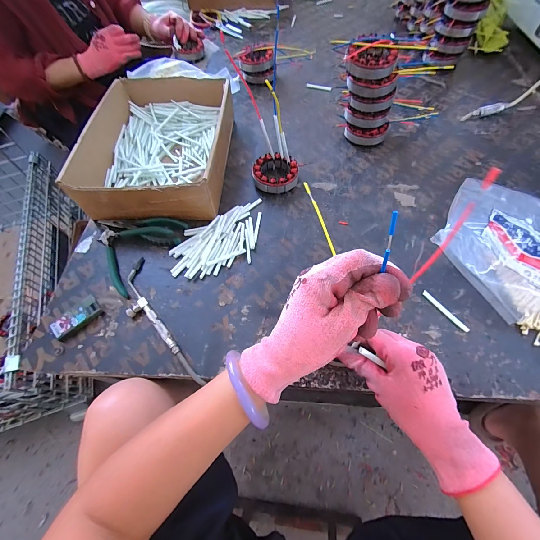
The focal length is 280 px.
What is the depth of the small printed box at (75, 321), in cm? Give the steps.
Edge pixels: (53, 335), (98, 303)
Actual size across the line of sight ≈ 8.2 cm
Apparent size = √((98 − 53)² + (335 − 303)²) = 55 px
Distance = focal length × actual size ÷ apparent size = 280 × 8.2 ÷ 55 = 41.7 cm
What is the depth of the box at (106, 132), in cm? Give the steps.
Edge pixels: (57, 177), (224, 177)
Actual size across the line of sight ≈ 32.7 cm
Apparent size = 224 − 57 = 167 px
Distance = focal length × actual size ÷ apparent size = 280 × 32.7 ÷ 167 = 54.8 cm
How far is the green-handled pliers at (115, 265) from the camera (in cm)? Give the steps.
Edge pixels: (102, 235), (174, 235)
Actual size across the line of sight ≈ 12.0 cm
Apparent size = 174 − 102 = 72 px
Distance = focal length × actual size ÷ apparent size = 280 × 12.0 ÷ 72 = 46.7 cm
